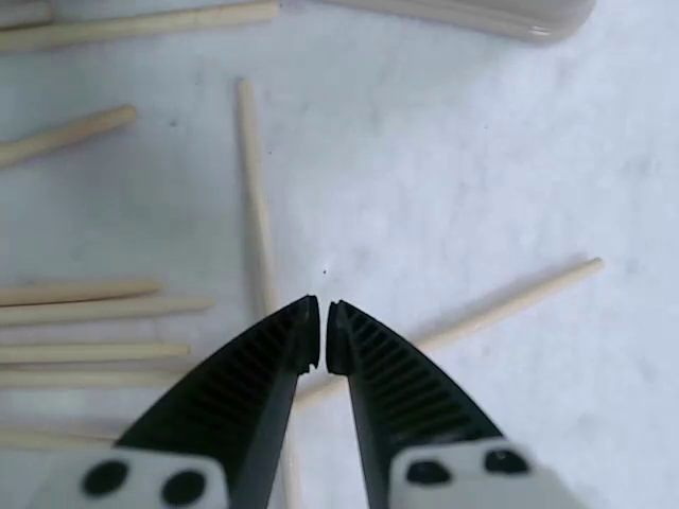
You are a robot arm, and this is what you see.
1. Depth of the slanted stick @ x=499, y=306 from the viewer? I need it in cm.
15.7cm
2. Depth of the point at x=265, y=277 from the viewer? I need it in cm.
15.2cm
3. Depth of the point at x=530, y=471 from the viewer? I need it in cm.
7.4cm
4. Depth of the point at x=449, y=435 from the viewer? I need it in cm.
8.5cm
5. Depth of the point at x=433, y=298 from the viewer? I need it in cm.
15.6cm
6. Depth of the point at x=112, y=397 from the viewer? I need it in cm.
14.8cm
